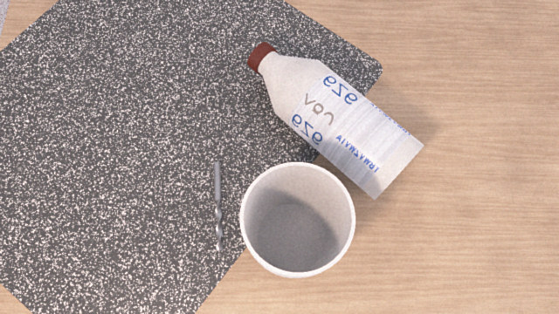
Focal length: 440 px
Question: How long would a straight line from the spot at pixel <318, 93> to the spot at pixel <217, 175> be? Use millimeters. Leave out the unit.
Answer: 125

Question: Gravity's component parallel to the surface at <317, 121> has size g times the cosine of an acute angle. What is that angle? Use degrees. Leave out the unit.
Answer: 46

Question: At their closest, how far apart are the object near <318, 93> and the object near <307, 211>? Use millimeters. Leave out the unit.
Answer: 35

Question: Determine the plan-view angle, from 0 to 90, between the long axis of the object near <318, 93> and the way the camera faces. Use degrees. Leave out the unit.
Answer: 50

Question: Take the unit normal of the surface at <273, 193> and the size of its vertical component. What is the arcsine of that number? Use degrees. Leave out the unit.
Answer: 6

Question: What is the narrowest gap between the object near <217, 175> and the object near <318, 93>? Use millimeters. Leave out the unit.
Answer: 73

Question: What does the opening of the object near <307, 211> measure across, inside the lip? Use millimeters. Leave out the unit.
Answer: 79

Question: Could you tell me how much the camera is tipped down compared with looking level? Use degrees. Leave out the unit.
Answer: 71

